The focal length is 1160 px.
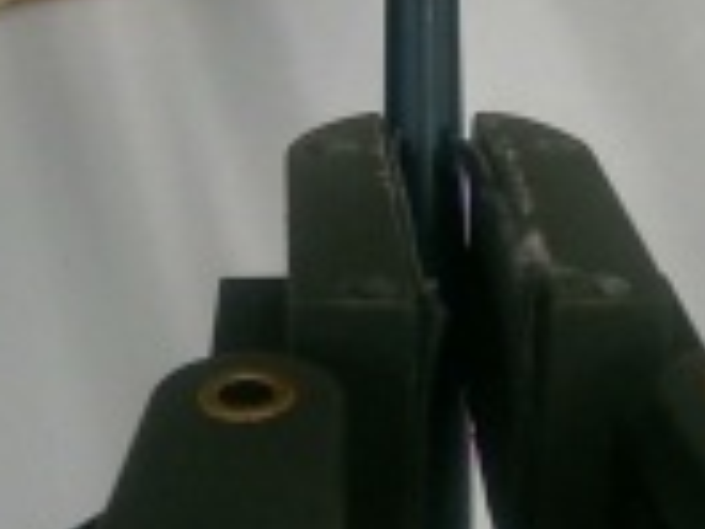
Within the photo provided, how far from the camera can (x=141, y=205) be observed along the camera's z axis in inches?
8.39

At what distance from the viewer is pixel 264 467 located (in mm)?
68

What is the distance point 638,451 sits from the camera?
0.07 metres

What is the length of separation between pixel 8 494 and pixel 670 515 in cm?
14.8

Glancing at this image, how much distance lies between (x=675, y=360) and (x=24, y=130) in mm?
170

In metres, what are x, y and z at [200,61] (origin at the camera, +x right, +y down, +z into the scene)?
(-0.029, -0.039, 0.224)

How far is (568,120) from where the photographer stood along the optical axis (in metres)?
0.21

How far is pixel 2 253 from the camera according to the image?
21.1 centimetres

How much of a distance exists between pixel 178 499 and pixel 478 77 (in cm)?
16.6

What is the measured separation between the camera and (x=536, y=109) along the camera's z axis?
21.6 centimetres

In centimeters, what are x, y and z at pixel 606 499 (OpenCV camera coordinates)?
(1.7, 1.6, 7.9)

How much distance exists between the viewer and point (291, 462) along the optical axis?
69mm

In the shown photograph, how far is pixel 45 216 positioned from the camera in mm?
213

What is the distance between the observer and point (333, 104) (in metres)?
0.22

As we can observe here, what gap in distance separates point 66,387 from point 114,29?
0.239 ft

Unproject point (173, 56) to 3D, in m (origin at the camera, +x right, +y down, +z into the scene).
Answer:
(-0.035, -0.041, 0.225)
